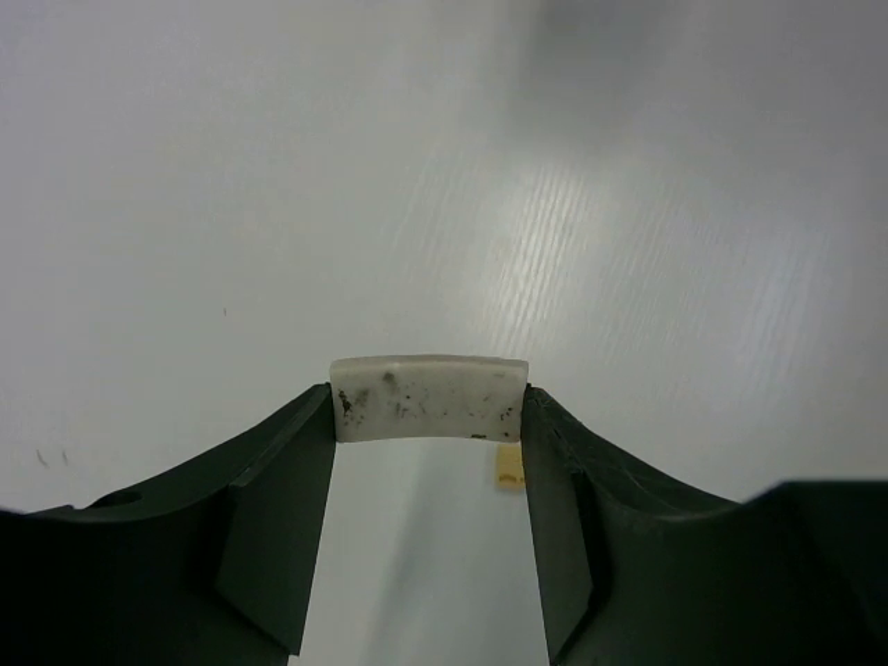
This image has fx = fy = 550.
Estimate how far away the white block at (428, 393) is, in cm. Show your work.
Actual size ≈ 2.1 cm
Edges: (428, 435), (429, 355)
Size in the image = √((429 - 428)² + (435 - 355)²) = 80 px
Depth = focal length × actual size / size in the image = 550 × 2.1 / 80 = 14.4 cm
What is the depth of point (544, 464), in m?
0.11
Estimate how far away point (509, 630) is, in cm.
29.0
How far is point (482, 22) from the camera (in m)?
0.34
